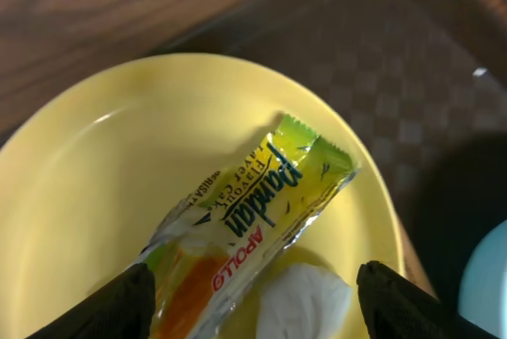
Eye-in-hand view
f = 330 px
In this image, is the yellow plate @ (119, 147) less than 14 cm from the tips of the fingers? Write 1 for yes and 0 for no.
1

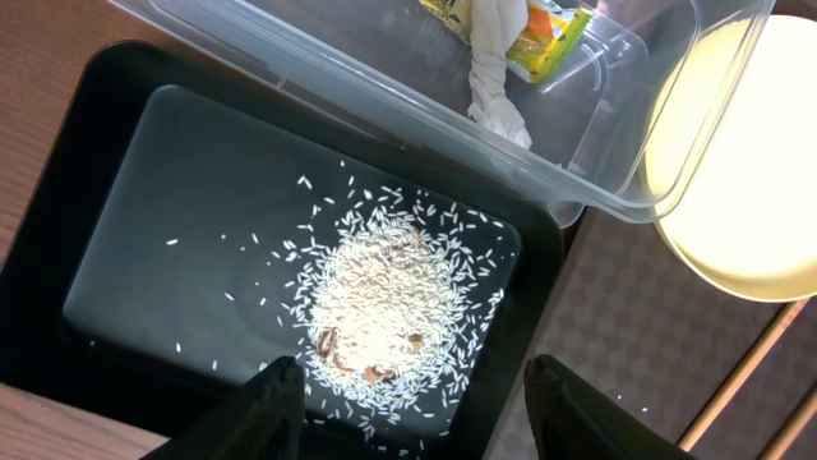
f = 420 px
In this image, is the yellow plate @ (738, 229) less than 40 cm from the tips of the fingers? Write 1 for yes and 0 for no.
1

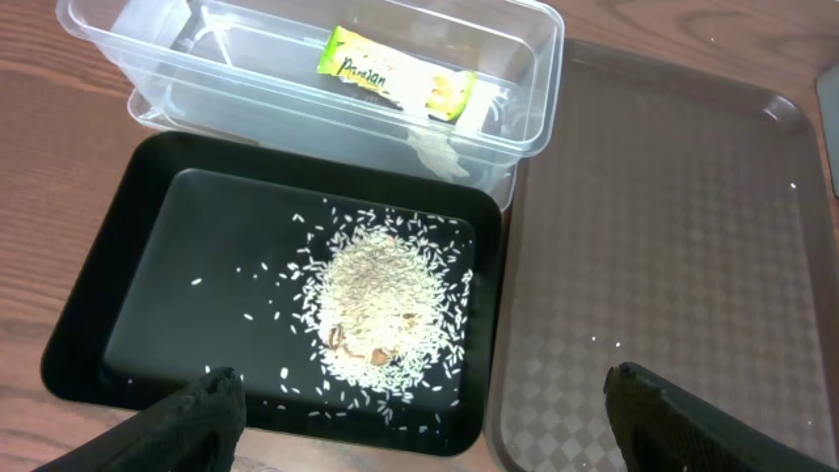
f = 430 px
In this image, is the dark brown tray @ (671, 275) less than 80 cm from the tips of the fingers? Write 1 for yes and 0 for no.
1

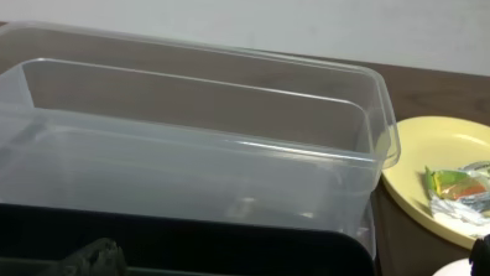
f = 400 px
In this image, is the yellow plate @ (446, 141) less than 73 cm from the tips of the fingers? Write 1 for yes and 0 for no.
1

